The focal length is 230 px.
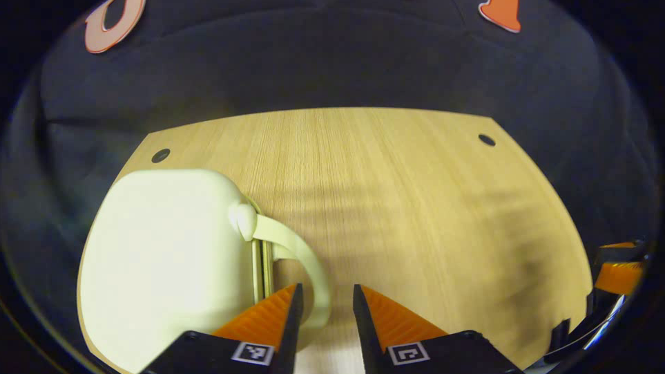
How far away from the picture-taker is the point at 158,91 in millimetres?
360

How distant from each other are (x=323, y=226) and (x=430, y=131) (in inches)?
12.94

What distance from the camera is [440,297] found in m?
0.20

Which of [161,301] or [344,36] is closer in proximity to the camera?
[161,301]

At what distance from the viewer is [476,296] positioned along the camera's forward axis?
0.649 feet

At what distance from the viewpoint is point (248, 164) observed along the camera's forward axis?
410mm

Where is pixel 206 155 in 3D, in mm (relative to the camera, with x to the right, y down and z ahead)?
(-284, -83, 440)

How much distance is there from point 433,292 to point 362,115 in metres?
0.44

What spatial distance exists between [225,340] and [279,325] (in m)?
0.03

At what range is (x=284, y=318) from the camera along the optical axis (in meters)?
0.09

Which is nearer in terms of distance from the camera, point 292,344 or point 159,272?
point 292,344

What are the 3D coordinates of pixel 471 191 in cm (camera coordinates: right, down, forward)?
(22.6, 0.6, 31.0)

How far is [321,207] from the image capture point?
0.32 m

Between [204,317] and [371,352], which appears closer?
[371,352]

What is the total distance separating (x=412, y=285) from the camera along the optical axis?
0.725ft

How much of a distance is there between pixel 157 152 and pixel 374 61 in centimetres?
59.6

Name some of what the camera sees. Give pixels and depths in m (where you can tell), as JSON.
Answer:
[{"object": "wooden table", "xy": [411, 204], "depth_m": 0.304}, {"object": "small cream suitcase", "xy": [162, 253]}]

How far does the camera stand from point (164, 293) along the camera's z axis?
108mm
